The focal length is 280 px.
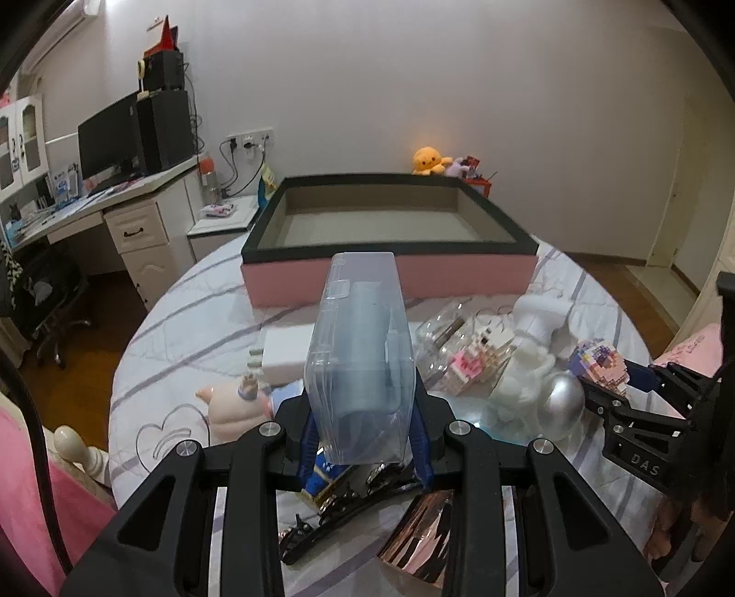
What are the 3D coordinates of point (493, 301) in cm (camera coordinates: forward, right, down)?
(24.8, 12.4, -0.1)

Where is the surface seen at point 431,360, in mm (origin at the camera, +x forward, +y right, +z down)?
(186, 47, 39)

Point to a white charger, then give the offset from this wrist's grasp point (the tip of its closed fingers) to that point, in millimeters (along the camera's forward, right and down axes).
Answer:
[285,349], offset (50, -50, -4)

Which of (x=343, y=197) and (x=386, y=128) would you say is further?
(x=386, y=128)

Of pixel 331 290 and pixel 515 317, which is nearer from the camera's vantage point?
pixel 331 290

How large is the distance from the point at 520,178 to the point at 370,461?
1.728 metres

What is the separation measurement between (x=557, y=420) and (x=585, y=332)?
5.48 inches

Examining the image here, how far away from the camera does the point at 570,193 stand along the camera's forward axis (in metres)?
1.383

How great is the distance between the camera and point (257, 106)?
3.335ft

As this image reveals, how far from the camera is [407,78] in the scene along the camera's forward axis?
99.3 centimetres

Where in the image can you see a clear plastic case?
(361, 363)

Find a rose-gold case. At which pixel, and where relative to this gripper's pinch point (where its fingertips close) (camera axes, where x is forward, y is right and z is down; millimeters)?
[423,533], offset (-47, 25, 58)

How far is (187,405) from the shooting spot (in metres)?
0.158

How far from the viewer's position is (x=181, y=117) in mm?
857

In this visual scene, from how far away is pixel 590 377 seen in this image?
146 millimetres

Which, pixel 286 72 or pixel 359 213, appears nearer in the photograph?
pixel 359 213

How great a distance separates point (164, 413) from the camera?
150 millimetres

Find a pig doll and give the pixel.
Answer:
[234,404]

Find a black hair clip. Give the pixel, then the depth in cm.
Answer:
[340, 515], 10.9 cm

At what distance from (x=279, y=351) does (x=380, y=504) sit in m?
0.114

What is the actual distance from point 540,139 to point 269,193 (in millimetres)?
1501

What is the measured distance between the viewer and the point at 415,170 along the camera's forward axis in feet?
3.971
